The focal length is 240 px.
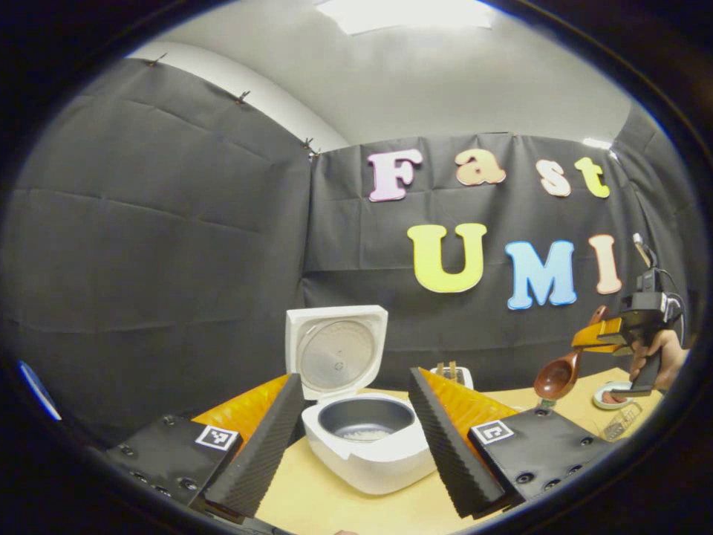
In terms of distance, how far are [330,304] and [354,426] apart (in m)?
0.697

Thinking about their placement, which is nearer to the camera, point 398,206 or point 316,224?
point 398,206

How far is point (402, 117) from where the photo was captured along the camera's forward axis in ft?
7.870

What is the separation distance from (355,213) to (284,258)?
44.6 cm

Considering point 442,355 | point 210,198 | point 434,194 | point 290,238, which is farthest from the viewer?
point 290,238

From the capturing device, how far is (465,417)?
0.260ft

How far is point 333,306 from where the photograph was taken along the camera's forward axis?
3.667 feet

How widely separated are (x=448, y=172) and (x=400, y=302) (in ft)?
2.528

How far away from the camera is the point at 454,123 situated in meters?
2.224

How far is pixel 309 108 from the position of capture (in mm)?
2438

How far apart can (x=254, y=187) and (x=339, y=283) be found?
0.673 m

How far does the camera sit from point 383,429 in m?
0.495

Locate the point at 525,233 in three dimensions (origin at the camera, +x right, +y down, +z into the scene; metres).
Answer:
(0.744, -0.171, 0.839)

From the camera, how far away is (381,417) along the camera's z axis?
0.516 meters

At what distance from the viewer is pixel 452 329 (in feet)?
2.966

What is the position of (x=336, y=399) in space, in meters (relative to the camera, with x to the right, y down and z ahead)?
(-0.049, 0.389, 0.527)

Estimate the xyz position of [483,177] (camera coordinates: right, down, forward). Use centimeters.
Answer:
(62.2, -49.9, 95.6)

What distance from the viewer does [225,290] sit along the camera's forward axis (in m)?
0.831

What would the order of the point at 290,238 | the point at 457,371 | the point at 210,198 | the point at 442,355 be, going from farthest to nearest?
the point at 290,238 > the point at 442,355 > the point at 210,198 > the point at 457,371

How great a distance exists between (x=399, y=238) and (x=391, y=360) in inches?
24.95

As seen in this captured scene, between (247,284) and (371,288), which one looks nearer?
(247,284)

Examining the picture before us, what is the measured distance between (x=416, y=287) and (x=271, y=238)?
71.7cm

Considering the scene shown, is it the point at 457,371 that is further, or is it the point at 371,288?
the point at 371,288
